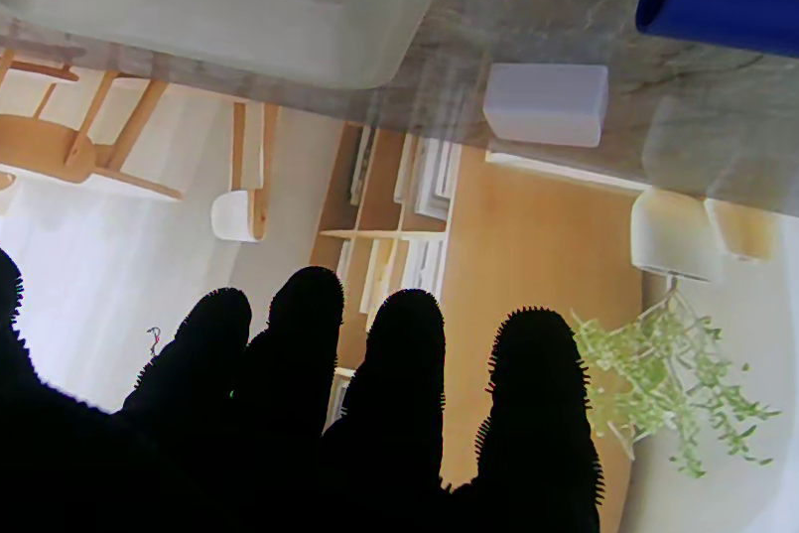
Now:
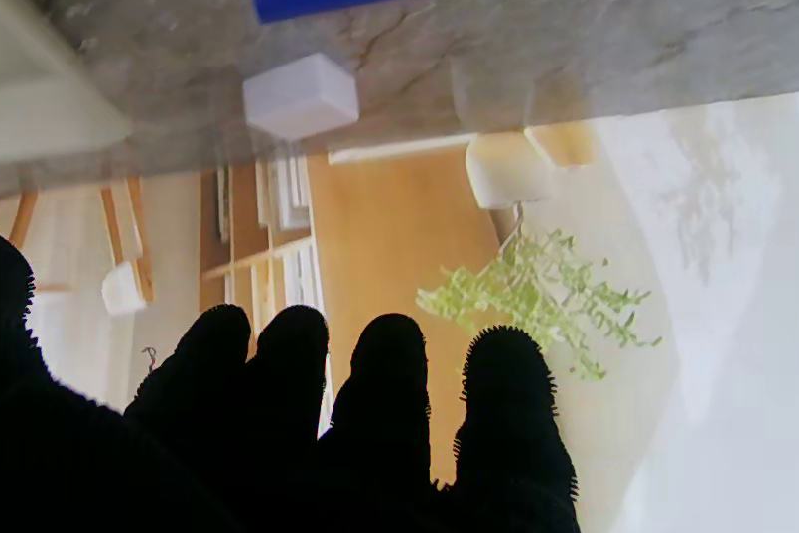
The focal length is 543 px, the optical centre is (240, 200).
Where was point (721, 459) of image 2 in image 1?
out of view
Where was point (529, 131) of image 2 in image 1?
[709, 203]
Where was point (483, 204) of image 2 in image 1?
[637, 262]
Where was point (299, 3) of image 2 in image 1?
[718, 28]
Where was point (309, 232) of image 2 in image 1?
[443, 226]
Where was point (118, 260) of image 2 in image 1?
[235, 184]
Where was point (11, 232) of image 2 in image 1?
[131, 115]
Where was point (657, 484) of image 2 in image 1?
out of view
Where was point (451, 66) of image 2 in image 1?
[725, 124]
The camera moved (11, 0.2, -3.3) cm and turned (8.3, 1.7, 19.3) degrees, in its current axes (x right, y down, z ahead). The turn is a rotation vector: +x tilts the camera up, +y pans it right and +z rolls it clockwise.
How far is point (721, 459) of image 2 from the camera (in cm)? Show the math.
In image 1: out of view, so can't triangulate
Estimated depth ≈ 40.2 cm
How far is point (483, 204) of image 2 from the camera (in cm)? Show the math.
In image 1: (637, 262)
Lens distortion: small
With the camera's turn undone = (637, 262) rotated by (-8.3, -1.7, -19.3) degrees = (628, 207)
Parallax in x = 628 - 483 = 145 px
Pixels from centre = 628 - 240 = 388 px
Depth = (focal length * move right - pixels from centre * move ahead) / parallax = (543 * 11 - 388 * (-3.3)) / 145 = (5973 - (-1280.4)) / 145 = 7253.4 / 145 = 50.0 cm
